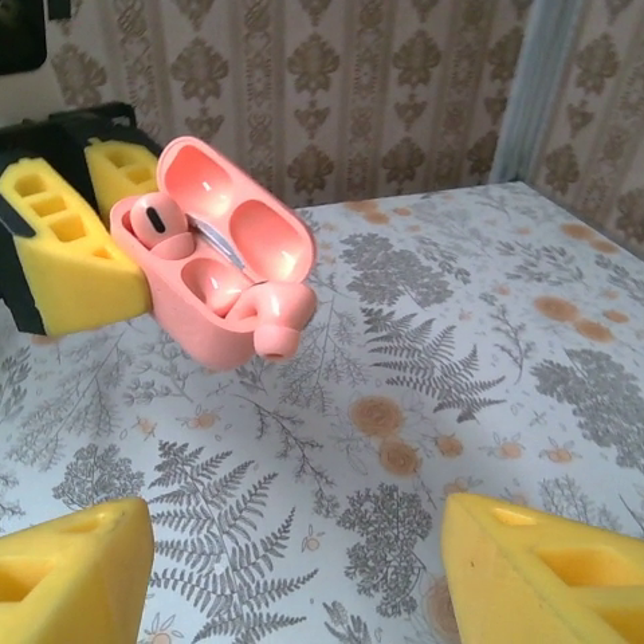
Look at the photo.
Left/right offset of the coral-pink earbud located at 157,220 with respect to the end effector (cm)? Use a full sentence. The left/right gap between the gripper fingers and the coral-pink earbud located at 157,220 measures 3.8 centimeters to the left.
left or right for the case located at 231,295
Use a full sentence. In this image, the case located at 231,295 sits on the gripper's left.
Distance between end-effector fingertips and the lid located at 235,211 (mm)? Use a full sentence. The lid located at 235,211 lies roughly 90 millimeters from the fingertips.
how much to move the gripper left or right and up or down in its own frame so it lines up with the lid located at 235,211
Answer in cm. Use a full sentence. Aligning the claw with the lid located at 235,211 in gripper coordinates takes 1.7 centimeters to the left and 3.7 centimeters up.
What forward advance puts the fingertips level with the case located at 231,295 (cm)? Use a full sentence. The approach depth from the fingertips to the case located at 231,295 is about 7.1 centimeters.
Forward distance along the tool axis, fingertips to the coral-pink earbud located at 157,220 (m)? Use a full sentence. Looking down the gripper's axis, the fingertips are behind the coral-pink earbud located at 157,220 by 0.077 meters.
